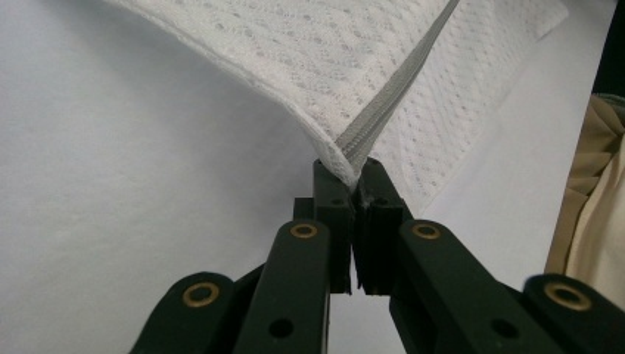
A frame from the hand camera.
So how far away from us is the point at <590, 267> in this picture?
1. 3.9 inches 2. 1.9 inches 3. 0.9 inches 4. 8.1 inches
4
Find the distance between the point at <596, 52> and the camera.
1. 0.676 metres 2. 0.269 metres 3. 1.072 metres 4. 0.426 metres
2
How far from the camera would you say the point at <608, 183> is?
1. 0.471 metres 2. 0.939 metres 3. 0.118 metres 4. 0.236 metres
4
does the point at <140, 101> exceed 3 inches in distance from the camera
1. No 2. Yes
2
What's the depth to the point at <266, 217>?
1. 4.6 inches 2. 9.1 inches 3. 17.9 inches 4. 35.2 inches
1
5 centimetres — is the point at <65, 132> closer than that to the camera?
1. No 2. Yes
1
